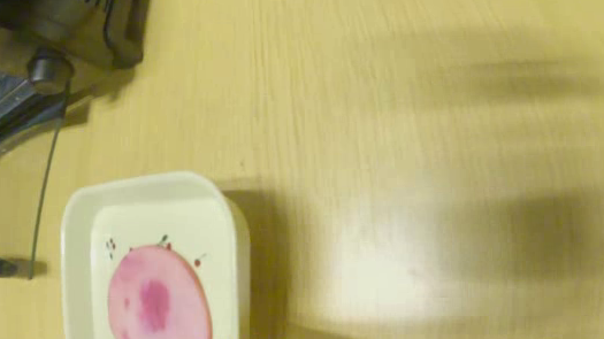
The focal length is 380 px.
**Question:** Give me the range from the camera to the spot at pixel (273, 125). Report lengths in centimetres. Roughly is fine. Reply in plain English.
**Answer:** The camera is 21 cm from the spot at pixel (273, 125).

**Question:** Give the depth of the tabletop near (415, 128) relative to the camera. Report lengths in centimetres. Roughly is fine. Reply in plain English.
**Answer:** It's roughly 18 cm from the lens.

**Question:** Give me the range from the camera to the pink round slice near (159, 314). Report lengths in centimetres. Roughly is fine. Reply in plain English.
**Answer:** It's 17 cm away.

**Question:** checking depth order, the spot at pixel (333, 324) or the spot at pixel (111, 41) nearer the camera? Reply in plain English.
**Answer:** The spot at pixel (333, 324) is closer.

